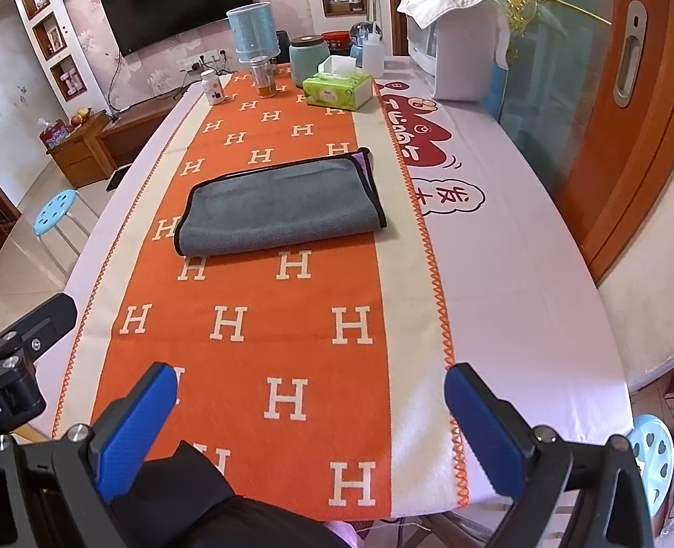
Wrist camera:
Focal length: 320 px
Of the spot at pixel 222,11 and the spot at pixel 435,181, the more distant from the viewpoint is the spot at pixel 222,11.
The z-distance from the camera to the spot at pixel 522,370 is 30.4 centimeters.
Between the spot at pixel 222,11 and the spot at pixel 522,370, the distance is 242.3 centimeters.
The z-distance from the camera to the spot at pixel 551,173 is 52.3 centimeters.
